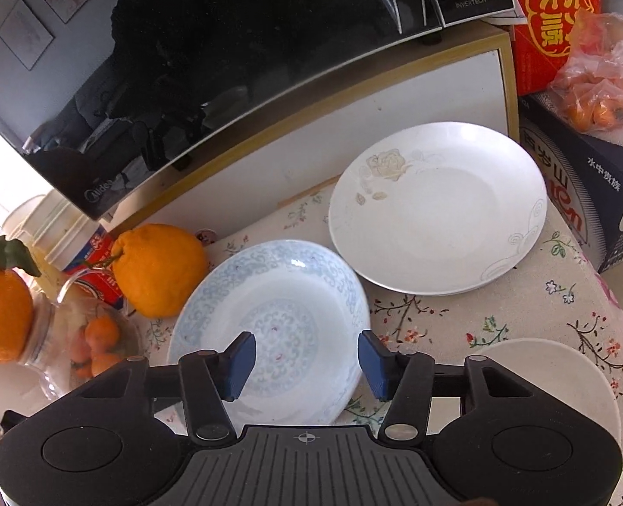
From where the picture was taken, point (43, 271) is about 25 cm away.
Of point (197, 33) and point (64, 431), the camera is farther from point (197, 33).
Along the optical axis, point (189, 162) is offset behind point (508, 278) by 13 cm.
